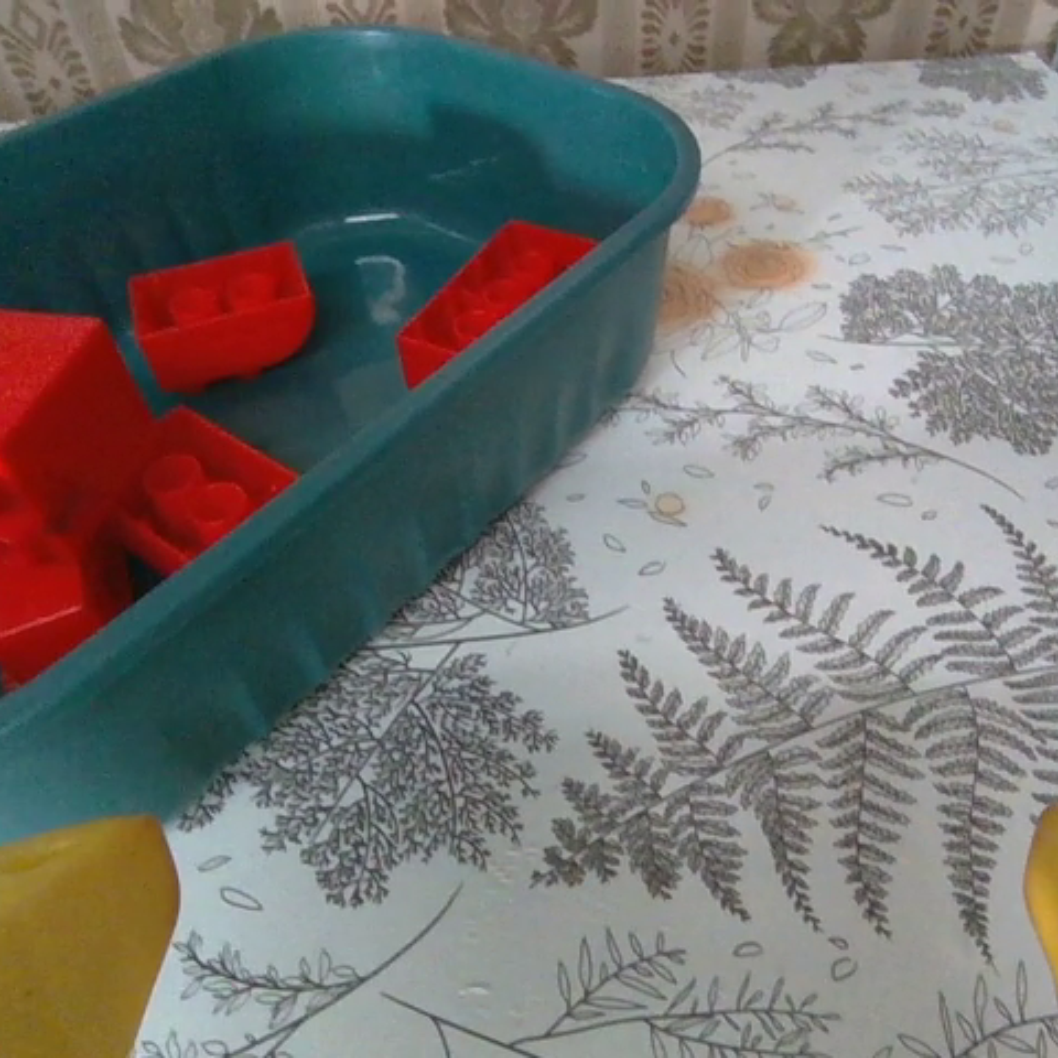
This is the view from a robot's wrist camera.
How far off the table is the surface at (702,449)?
~0.0 centimeters.

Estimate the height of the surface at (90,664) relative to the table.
~6.6 centimeters.

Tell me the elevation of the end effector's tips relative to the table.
~7.3 centimeters.

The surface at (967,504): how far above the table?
~0.0 centimeters.

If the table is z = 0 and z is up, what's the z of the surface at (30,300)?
~3.0 centimeters.

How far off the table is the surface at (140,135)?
~5.6 centimeters.

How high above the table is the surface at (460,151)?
~3.5 centimeters.

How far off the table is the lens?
~16.8 centimeters.

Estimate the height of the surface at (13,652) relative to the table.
~2.7 centimeters.

